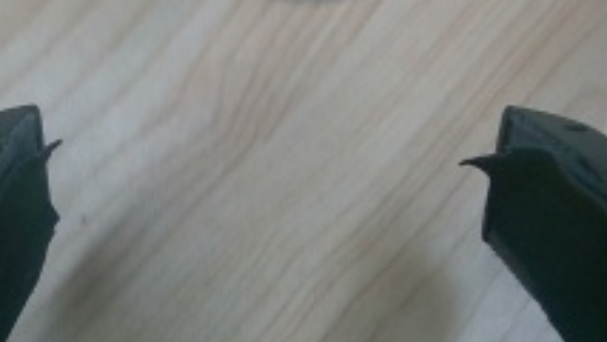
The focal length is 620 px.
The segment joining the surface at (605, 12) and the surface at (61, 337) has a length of 5.3 inches.
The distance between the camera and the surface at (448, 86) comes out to 5.3 inches.
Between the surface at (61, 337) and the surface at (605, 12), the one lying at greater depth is the surface at (605, 12).
